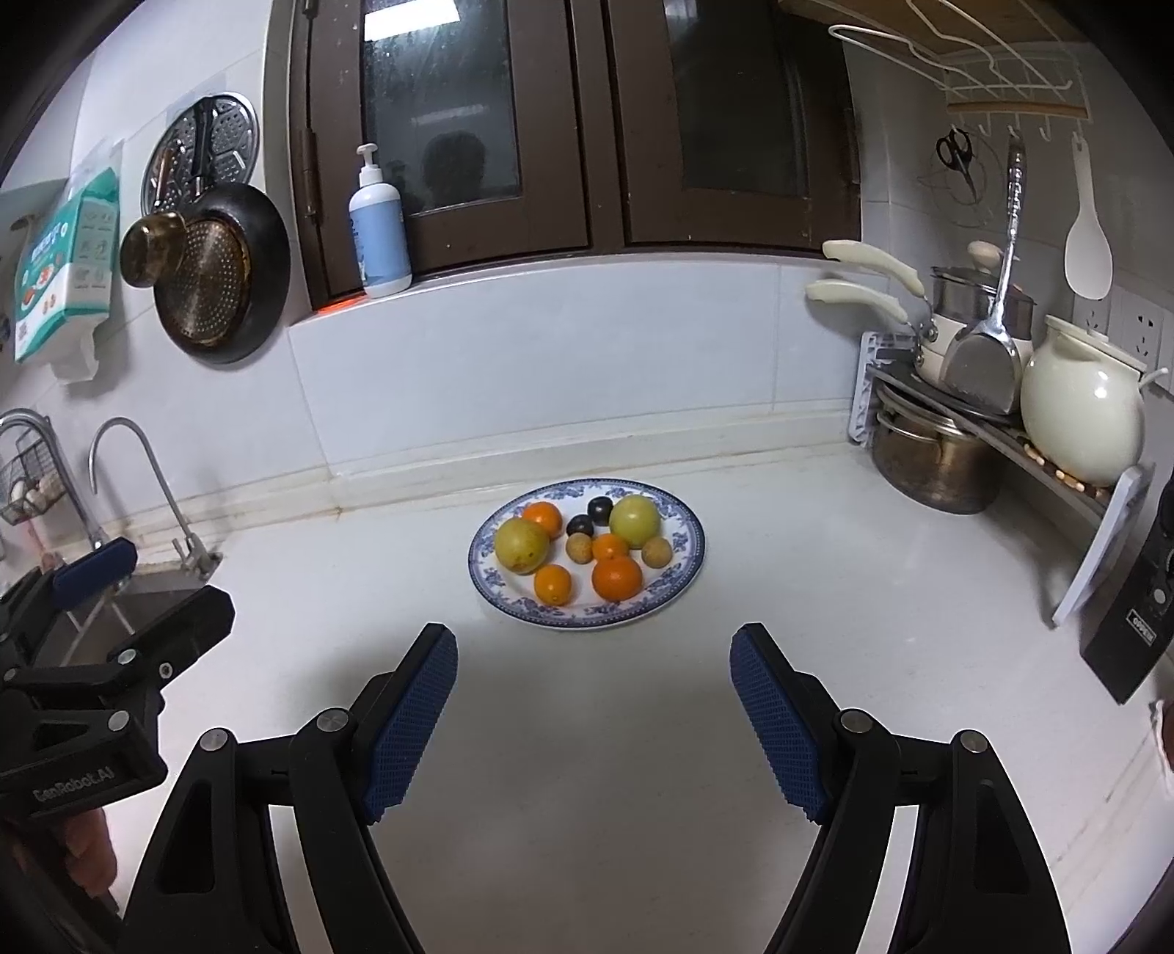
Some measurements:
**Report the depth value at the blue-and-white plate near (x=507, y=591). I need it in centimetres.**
The blue-and-white plate near (x=507, y=591) is at a depth of 37.0 cm.

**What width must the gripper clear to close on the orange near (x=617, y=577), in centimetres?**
Side to side, the width of the orange near (x=617, y=577) is about 4.0 cm.

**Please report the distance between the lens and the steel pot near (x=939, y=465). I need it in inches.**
The camera is separated from the steel pot near (x=939, y=465) by 15.6 in.

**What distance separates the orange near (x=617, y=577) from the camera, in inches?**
The range from the camera to the orange near (x=617, y=577) is 13.7 in.

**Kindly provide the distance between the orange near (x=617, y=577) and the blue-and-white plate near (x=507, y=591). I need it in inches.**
The orange near (x=617, y=577) and the blue-and-white plate near (x=507, y=591) sit about 3.7 in from each other.

